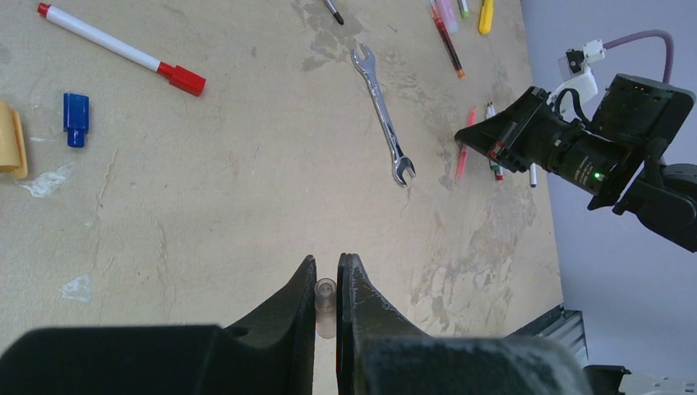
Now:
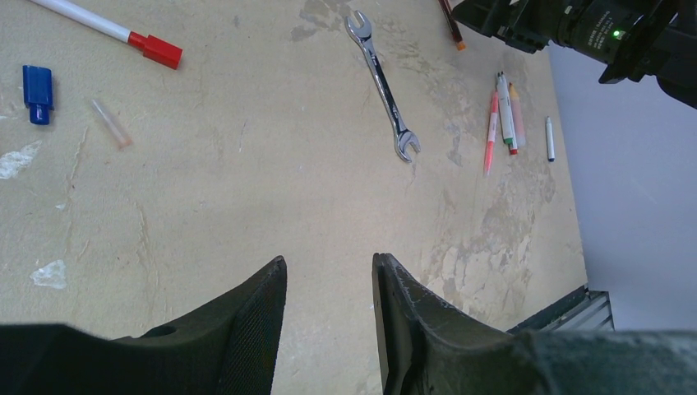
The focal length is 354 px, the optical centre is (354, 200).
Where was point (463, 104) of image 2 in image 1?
[455, 132]
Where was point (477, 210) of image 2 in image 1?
[464, 232]
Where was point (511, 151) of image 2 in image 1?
[497, 177]
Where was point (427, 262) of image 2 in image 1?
[418, 280]
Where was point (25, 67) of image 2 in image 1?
[66, 95]
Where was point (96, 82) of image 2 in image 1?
[126, 108]
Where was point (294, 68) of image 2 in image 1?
[304, 97]
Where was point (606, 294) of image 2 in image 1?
[579, 313]
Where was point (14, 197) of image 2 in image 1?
[48, 215]
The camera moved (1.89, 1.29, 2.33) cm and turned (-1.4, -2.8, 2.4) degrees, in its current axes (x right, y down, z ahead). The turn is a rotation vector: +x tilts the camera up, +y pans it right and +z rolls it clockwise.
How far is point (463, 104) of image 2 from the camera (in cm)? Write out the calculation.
In image 1: (455, 132)
Lens distortion: small
With the camera's turn undone = (455, 132) rotated by (1.4, 2.8, -2.4) degrees = (471, 117)
Shift in y = 117 − 104 = 13 px
Pixels from centre = 117 − 200 = -83 px
Depth = (focal length × move down − pixels from centre × move ahead) / shift = (354 × 1.29 − (-83) × 2.33) / 13 = (456.66 − (-193.39)) / 13 = 650.05 / 13 = 50.0 cm
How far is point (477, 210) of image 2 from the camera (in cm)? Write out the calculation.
In image 1: (464, 232)
Lens distortion: small
With the camera's turn undone = (464, 232) rotated by (1.4, 2.8, -2.4) degrees = (484, 219)
Shift in y = 219 − 210 = 9 px, too small to triangulate
Depth by eye ≈ 47.8 cm
